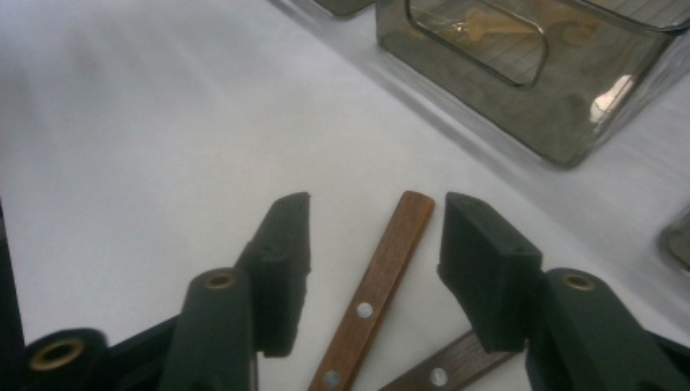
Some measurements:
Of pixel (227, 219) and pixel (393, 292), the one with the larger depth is pixel (227, 219).
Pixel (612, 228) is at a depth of 15.8 cm.
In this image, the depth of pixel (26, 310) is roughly 16.3 cm.
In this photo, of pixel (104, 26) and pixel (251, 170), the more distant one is pixel (104, 26).
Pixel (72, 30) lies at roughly 29.0 cm from the camera.
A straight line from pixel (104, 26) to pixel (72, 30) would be 2.8 cm long.
